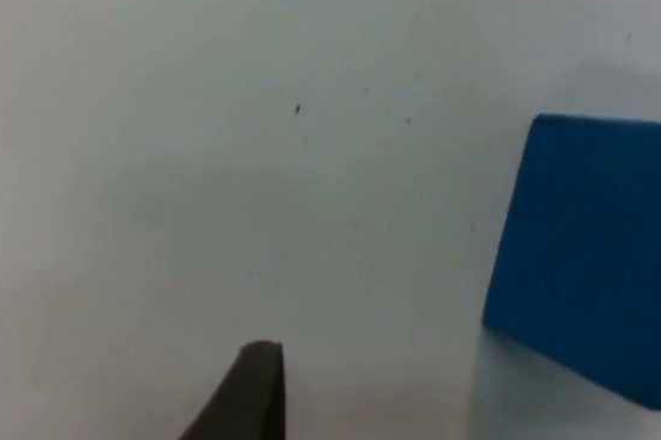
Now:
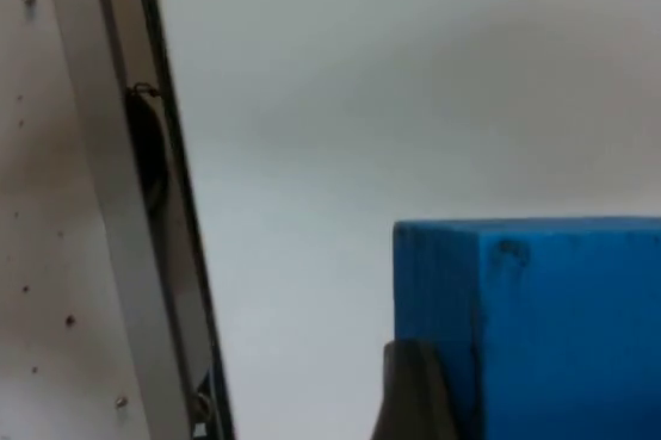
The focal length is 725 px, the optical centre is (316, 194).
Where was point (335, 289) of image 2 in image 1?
out of view
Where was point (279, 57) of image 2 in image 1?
out of view
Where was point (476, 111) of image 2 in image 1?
out of view
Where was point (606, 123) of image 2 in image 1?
out of view
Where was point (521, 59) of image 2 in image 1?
out of view
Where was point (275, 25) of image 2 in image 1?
out of view
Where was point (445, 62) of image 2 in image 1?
out of view
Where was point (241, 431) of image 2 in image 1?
out of view
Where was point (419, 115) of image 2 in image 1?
out of view
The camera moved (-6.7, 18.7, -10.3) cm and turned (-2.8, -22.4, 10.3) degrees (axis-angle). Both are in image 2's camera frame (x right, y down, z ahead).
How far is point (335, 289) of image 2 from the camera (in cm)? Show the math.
Same point in image 1: out of view, so can't triangulate
Depth ≈ 26.7 cm
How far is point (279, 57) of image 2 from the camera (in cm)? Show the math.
Same point in image 1: out of view, so can't triangulate
Depth ≈ 25.3 cm
